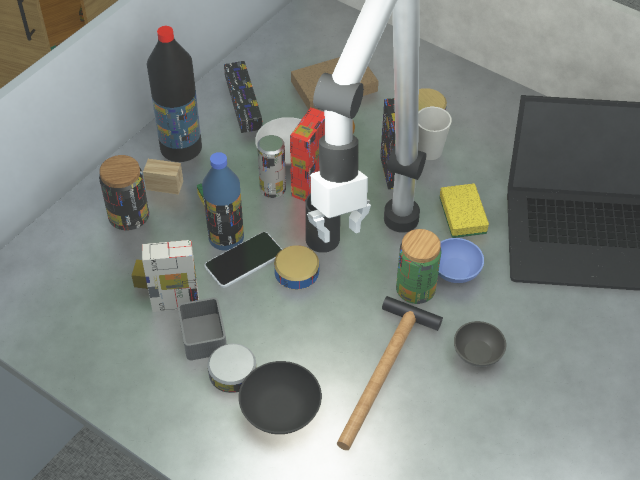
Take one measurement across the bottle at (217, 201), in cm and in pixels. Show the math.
Physical size ≈ 6.8 cm
Edges: (204, 203), (240, 199)
Size in pixels = sqrt((240 - 204)^2 + (203 - 199)^2) = 36 px
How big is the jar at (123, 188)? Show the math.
Physical size ≈ 15.1 cm
Edges: (116, 156), (132, 229)
Size in pixels = sqrt((132 - 116)^2 + (229 - 156)^2) = 75 px
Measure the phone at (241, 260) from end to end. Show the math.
Physical size ≈ 14.2 cm
Edges: (212, 276), (275, 242)
Size in pixels = sqrt((275 - 212)^2 + (276 - 242)^2) = 72 px
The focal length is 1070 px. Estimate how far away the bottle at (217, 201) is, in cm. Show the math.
Distance from the camera = focal length * physical size / size in pixels = 1070 * 6.8 / 36 = 202.1 cm
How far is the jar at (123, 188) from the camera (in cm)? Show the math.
Distance from the camera = focal length * physical size / size in pixels = 1070 * 15.1 / 75 = 215.4 cm
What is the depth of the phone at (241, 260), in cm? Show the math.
Distance from the camera = focal length * physical size / size in pixels = 1070 * 14.2 / 72 = 211.0 cm
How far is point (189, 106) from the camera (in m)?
2.117
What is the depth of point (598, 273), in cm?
202.6
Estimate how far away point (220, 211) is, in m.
1.982
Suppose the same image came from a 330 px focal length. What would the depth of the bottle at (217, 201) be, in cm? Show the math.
Distance from the camera = focal length * physical size / size in pixels = 330 * 6.8 / 36 = 62.3 cm
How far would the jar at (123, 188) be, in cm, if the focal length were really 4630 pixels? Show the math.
Distance from the camera = focal length * physical size / size in pixels = 4630 * 15.1 / 75 = 932.2 cm
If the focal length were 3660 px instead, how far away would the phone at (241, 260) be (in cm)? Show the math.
Distance from the camera = focal length * physical size / size in pixels = 3660 * 14.2 / 72 = 721.8 cm
